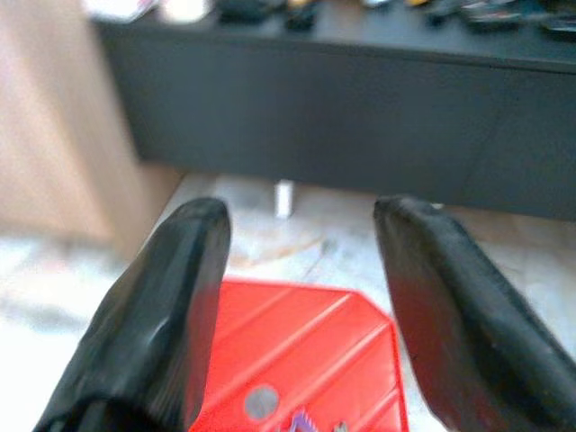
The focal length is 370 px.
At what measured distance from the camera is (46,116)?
633 millimetres

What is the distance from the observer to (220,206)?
0.088 m

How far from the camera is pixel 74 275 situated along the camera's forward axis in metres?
0.932

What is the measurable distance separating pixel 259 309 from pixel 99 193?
56.8 cm

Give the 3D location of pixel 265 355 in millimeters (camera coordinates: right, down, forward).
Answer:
(-21, 135, 345)

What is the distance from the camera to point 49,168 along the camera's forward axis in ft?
2.400

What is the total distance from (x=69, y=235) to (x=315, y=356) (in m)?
0.794

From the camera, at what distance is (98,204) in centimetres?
79.0

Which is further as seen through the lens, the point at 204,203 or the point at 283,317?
the point at 283,317

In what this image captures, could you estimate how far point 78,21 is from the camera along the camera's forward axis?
65.2 centimetres

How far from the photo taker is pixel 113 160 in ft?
2.674

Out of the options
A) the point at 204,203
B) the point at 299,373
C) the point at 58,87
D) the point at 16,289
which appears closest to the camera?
the point at 204,203

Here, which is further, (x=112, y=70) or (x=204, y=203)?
(x=112, y=70)

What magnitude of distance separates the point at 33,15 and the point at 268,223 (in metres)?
0.706

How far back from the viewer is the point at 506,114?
0.655 metres

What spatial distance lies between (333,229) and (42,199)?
735 millimetres

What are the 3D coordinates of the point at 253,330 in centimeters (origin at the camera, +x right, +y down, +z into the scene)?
(-3.4, 11.7, 36.4)

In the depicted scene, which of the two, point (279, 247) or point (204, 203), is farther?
point (279, 247)

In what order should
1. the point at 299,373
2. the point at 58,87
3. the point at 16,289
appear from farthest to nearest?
the point at 16,289 → the point at 58,87 → the point at 299,373

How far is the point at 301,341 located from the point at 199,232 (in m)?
0.311

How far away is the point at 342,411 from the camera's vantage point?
12.26 inches

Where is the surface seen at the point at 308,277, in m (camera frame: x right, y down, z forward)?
(0.055, 0.166, 0.947)
